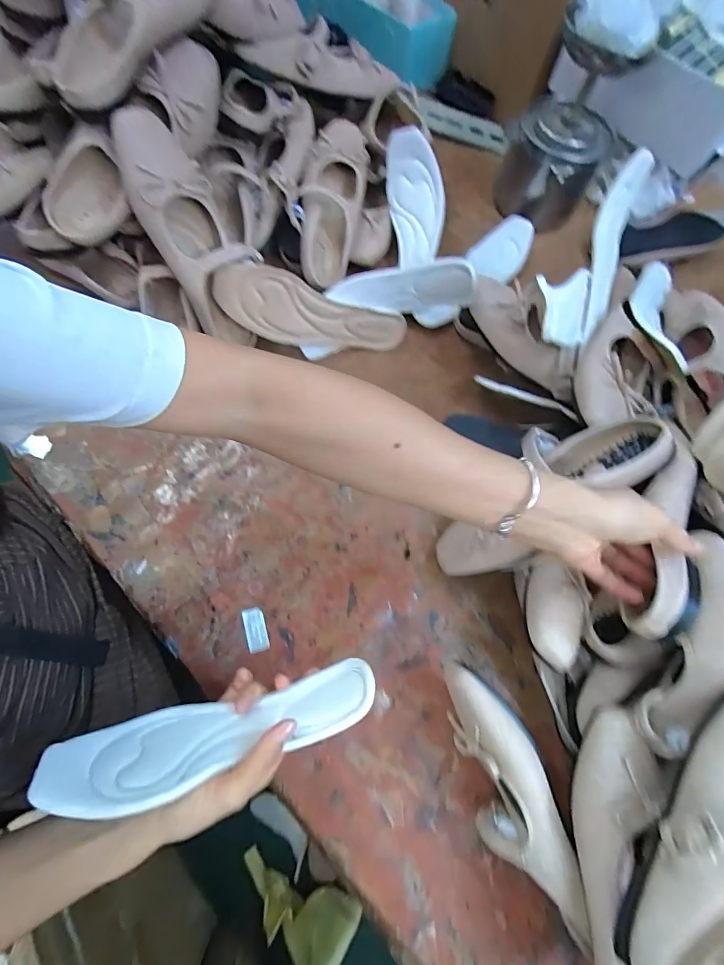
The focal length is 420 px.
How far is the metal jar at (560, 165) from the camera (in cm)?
63.4
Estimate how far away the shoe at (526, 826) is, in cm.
36.0
